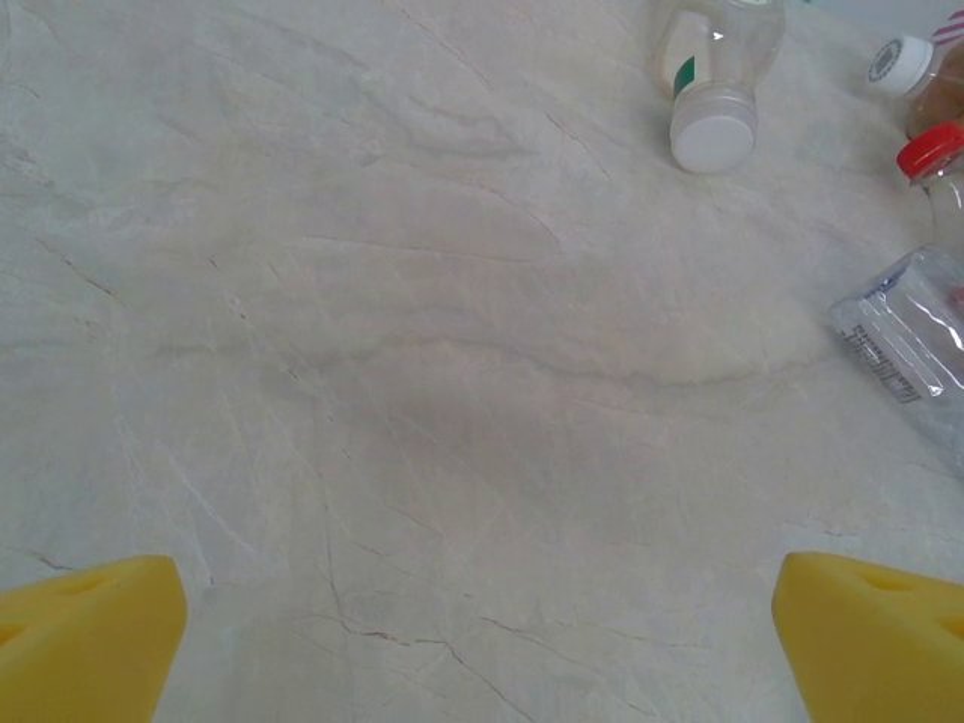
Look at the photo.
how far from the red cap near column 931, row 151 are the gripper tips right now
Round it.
0.36 meters

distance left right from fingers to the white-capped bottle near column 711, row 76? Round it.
0.12 meters to the right

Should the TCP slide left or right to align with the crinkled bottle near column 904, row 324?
right

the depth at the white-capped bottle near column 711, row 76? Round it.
0.29 meters

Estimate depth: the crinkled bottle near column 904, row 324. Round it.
0.26 meters

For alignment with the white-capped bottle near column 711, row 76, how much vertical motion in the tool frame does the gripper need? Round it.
0.07 meters up

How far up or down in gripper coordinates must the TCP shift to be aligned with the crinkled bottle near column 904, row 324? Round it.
0.03 meters down

